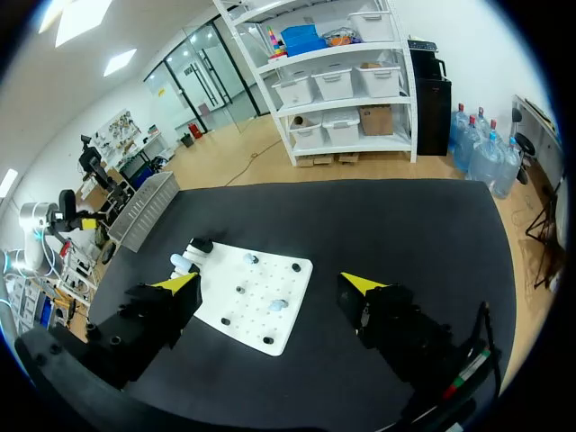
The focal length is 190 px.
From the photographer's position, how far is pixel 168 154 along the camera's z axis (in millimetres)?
3944

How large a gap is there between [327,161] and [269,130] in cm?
143.2

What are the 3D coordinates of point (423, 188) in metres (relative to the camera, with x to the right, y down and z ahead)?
(0.289, -0.042, 0.292)

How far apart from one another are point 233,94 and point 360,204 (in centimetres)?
380.1

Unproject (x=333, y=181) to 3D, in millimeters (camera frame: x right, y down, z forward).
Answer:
(124, -63, 400)

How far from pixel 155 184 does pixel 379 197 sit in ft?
2.893

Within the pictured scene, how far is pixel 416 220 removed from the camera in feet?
0.855

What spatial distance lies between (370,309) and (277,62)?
5.048ft

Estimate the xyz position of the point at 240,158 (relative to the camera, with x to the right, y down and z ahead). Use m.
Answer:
(-0.470, -0.675, 2.423)

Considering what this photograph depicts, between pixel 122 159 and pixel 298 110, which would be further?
pixel 122 159

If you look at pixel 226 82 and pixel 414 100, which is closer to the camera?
pixel 414 100

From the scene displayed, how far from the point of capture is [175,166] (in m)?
3.434

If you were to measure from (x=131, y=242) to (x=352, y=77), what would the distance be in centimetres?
170.4

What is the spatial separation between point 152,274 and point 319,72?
1584 mm

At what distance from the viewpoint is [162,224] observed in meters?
0.561

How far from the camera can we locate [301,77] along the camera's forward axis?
1.192 metres

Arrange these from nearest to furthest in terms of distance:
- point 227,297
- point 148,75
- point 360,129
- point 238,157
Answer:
point 227,297, point 360,129, point 238,157, point 148,75

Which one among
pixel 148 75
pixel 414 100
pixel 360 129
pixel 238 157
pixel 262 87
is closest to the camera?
pixel 414 100

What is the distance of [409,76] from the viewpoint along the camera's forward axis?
798 mm

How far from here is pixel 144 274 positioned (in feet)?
1.399

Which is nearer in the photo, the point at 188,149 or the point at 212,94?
the point at 212,94

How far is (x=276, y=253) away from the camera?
33.0 centimetres

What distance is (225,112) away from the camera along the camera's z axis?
3696 mm
